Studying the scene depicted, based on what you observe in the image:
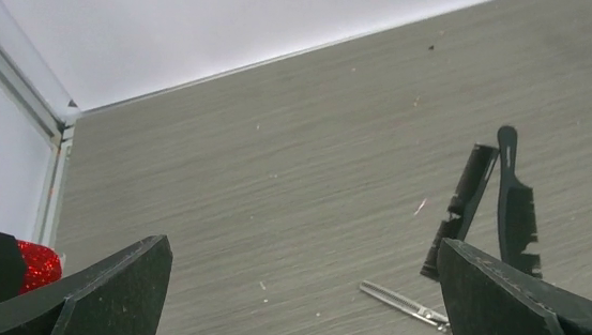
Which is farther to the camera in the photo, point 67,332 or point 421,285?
point 421,285

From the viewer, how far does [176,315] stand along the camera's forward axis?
46.7 centimetres

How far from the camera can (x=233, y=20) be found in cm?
69.1

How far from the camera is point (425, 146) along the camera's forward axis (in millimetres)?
545

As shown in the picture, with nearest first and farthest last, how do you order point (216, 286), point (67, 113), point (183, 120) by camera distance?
point (216, 286) < point (183, 120) < point (67, 113)

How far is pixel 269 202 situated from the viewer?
537 millimetres

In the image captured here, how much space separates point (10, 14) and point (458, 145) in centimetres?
60.5

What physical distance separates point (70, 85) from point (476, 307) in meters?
0.741

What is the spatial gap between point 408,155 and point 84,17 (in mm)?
479

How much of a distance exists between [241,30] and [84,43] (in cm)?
22.6

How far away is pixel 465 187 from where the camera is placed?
494 mm

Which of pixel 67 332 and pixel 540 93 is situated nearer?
pixel 67 332

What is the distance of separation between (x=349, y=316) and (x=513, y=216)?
0.642 ft

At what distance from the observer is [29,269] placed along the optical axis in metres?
0.279

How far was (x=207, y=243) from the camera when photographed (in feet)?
1.697

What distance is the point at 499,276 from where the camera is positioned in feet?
0.337

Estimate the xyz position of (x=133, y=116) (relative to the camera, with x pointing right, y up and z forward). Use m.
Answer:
(-0.241, 0.075, 0.697)

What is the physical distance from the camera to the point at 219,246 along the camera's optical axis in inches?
20.10

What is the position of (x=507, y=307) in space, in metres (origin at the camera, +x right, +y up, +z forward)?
(0.045, -0.030, 0.096)

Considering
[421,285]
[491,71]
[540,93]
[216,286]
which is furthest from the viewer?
[491,71]

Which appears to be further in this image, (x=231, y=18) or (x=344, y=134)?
(x=231, y=18)

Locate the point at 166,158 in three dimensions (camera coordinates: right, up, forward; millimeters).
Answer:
(-171, 11, 621)

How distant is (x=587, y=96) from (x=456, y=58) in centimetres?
17.1
